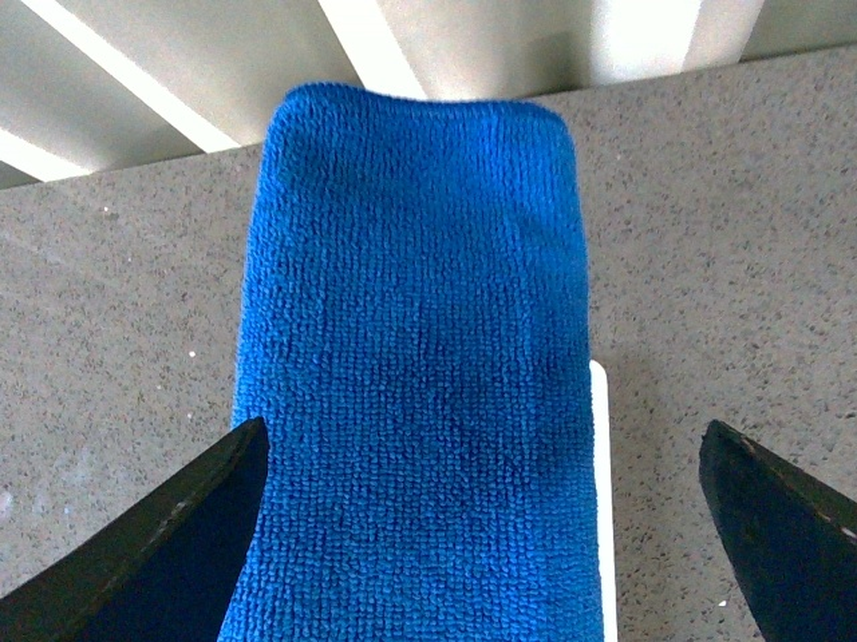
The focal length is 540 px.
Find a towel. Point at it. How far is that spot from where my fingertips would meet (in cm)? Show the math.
Where the fingertips would meet: at (474, 441), depth ≈ 10.2 cm
Towel: at (415, 333), depth ≈ 13.6 cm
Forward = object depth − fingertip depth = 13.6 − 10.2 = 3.4 cm
Right of the fingertips ≈ -1.2 cm
Down from the fingertips ≈ -2.0 cm
Total distance = √(forward² + right² + down²) = √(3.4² + (-1.2)² + (-2.0)²) = 4.1 cm
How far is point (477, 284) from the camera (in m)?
0.141
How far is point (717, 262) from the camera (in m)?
0.276
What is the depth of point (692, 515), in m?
0.247
